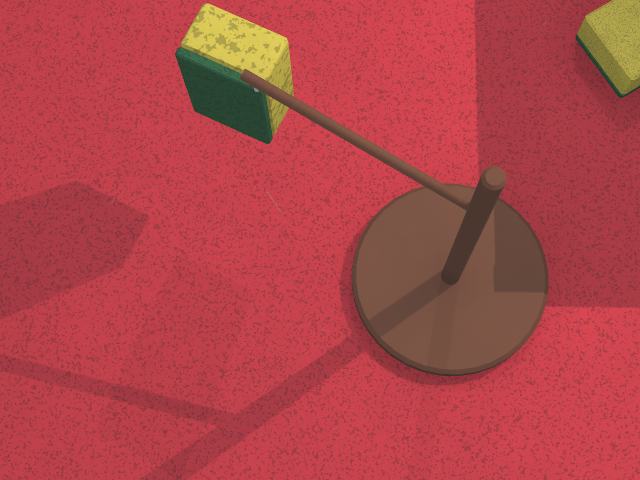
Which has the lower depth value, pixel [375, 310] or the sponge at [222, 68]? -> The sponge at [222, 68]
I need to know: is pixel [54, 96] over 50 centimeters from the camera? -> Yes
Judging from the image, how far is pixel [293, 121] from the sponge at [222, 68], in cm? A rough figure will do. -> 21 centimeters
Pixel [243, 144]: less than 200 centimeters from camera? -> Yes
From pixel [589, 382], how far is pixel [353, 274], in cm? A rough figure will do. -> 18 centimeters
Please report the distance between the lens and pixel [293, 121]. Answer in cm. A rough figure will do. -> 82 centimeters
